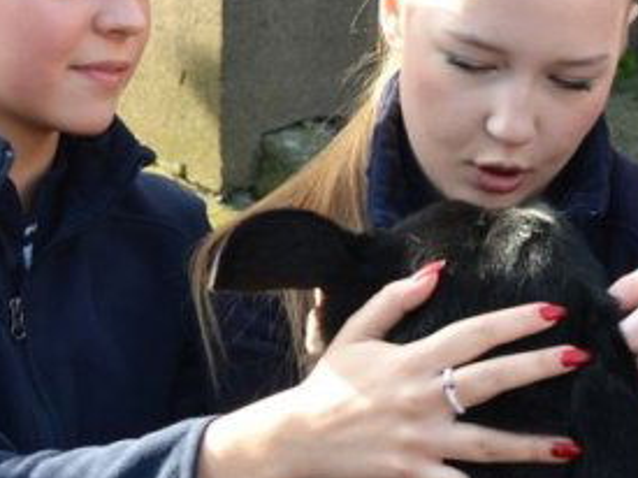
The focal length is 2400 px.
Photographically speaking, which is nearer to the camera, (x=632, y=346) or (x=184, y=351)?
(x=632, y=346)

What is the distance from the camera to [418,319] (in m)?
2.51

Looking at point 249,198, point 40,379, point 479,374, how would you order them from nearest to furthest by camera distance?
point 479,374
point 40,379
point 249,198

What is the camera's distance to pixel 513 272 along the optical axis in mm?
2501

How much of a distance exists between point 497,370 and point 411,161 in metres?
0.92

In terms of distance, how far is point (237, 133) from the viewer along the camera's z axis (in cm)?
592

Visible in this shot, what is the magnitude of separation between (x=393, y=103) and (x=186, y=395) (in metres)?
0.49

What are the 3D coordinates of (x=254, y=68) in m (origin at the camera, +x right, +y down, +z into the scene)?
(-0.16, -0.42, 5.90)

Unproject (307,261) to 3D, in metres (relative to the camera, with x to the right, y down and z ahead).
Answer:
(-0.01, 0.02, 2.59)

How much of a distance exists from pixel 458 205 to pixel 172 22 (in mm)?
3385

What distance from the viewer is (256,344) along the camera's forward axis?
122 inches

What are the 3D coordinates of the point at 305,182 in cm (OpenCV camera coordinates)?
(-2, -8, 341)

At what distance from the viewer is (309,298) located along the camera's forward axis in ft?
9.85

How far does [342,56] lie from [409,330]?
3535 mm

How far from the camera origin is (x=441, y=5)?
3.23 metres

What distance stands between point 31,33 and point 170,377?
49 centimetres

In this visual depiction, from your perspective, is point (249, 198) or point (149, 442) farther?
point (249, 198)

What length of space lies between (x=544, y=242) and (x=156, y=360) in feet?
2.46

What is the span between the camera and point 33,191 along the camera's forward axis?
10.1 feet

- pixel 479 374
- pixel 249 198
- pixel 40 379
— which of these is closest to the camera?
pixel 479 374

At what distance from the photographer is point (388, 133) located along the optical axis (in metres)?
3.26

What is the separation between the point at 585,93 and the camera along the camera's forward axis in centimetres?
321

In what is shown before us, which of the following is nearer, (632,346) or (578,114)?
(632,346)
